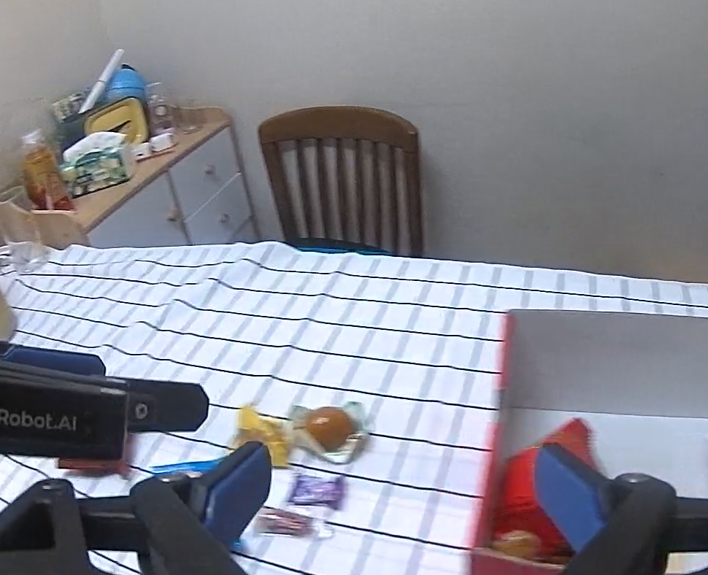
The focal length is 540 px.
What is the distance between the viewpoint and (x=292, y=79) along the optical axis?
4.055 ft

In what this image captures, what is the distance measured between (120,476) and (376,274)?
0.37 meters

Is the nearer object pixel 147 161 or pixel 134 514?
pixel 134 514

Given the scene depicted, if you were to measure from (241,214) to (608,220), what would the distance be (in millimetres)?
927

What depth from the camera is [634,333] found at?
36.7 cm

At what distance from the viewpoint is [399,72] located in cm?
115.7

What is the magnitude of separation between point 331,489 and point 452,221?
1016mm

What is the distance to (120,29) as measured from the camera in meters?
1.26

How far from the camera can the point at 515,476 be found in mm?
300

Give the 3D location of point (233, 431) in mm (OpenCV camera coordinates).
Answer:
(-110, 128, 470)

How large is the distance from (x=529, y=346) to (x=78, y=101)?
1229 mm

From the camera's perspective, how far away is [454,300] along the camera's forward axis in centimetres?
58.4

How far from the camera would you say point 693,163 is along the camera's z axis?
41.29 inches

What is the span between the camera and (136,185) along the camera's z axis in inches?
39.89

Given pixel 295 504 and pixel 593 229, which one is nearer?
pixel 295 504

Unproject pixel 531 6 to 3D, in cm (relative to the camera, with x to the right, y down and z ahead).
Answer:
(35.5, -59.5, 98.9)

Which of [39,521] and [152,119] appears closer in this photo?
[39,521]

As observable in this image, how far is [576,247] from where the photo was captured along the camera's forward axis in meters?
1.26

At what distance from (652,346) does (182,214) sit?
1.02 metres

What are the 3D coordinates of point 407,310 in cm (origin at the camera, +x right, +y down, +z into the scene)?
(5.7, 2.5, 58.3)

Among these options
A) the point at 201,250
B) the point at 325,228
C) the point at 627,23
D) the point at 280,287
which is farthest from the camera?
the point at 325,228

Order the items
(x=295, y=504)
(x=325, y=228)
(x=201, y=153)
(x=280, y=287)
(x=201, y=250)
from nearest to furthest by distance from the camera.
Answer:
(x=295, y=504) < (x=280, y=287) < (x=201, y=250) < (x=201, y=153) < (x=325, y=228)

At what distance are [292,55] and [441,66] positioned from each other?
351 mm
